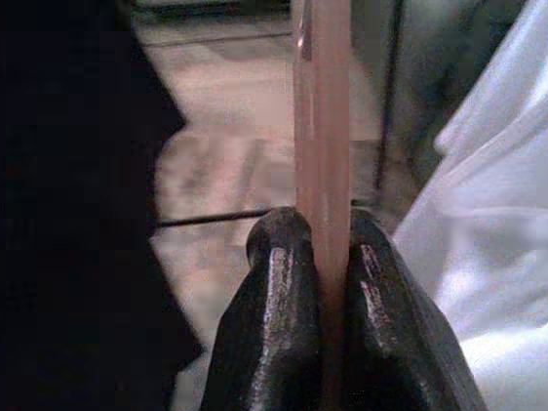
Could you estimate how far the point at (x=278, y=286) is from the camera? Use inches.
2.5 in
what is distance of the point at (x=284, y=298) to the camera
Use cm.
6.2 cm
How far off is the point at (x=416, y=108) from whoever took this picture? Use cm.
83.9 cm
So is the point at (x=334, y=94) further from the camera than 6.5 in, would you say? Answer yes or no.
no
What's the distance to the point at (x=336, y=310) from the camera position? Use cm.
6.9 cm
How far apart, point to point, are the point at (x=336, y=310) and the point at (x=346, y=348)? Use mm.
6 mm
